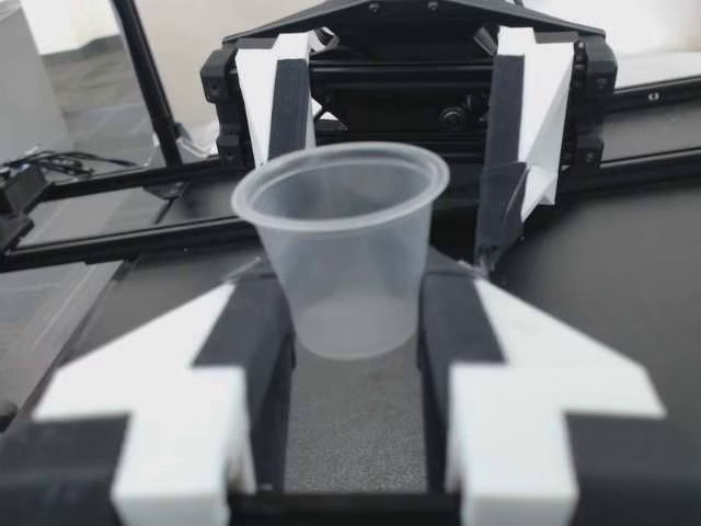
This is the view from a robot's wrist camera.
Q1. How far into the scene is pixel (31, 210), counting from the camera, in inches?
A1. 32.2in.

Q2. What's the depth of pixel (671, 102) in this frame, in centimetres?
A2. 72.8cm.

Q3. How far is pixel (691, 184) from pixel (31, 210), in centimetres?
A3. 70.0cm.

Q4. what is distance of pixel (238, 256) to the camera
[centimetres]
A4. 62.9cm.

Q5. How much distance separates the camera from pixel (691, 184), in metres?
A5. 0.582m.

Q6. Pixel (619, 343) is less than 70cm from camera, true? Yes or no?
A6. Yes.

